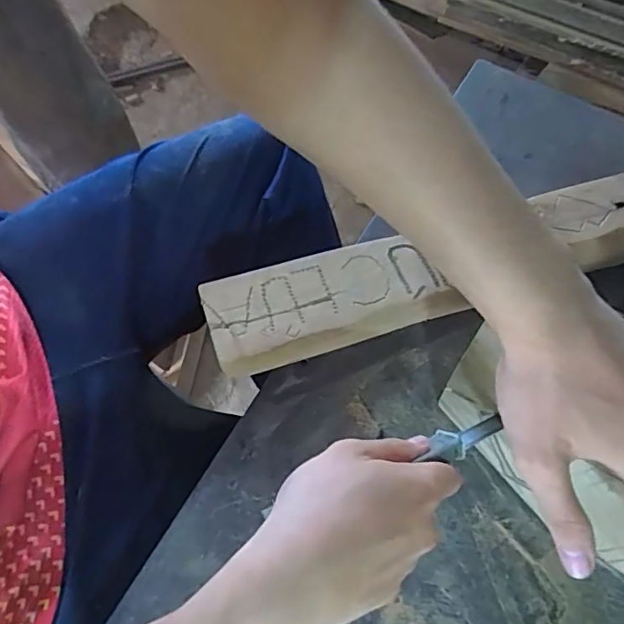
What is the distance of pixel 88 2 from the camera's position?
157.0cm

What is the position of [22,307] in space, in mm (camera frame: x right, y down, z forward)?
(-229, -3, 436)

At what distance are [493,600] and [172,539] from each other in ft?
0.74

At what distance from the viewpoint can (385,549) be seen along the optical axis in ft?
0.85

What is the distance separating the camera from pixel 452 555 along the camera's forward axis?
1.225ft

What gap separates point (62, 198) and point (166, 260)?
0.11 metres

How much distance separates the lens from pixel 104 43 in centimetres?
160.2

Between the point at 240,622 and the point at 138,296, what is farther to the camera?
the point at 138,296

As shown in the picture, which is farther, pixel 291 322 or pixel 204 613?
pixel 291 322

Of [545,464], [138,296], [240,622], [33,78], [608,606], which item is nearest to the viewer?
[240,622]

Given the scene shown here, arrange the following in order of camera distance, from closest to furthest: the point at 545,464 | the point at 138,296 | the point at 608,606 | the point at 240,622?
1. the point at 240,622
2. the point at 545,464
3. the point at 608,606
4. the point at 138,296

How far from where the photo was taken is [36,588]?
37.4cm

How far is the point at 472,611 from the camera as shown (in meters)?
0.36

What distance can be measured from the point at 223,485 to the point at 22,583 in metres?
0.15

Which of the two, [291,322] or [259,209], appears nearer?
[291,322]

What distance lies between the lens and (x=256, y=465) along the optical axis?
401 mm

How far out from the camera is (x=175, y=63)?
4.889ft

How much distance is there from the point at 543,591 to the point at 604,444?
179 millimetres

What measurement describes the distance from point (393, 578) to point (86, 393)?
0.29 metres

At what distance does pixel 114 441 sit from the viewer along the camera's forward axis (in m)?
0.45

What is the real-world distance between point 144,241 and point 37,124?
519 mm

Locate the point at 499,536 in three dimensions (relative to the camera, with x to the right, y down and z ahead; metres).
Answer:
(0.134, 0.160, 0.379)

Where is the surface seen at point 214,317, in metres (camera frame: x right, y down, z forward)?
(-0.074, 0.004, 0.415)
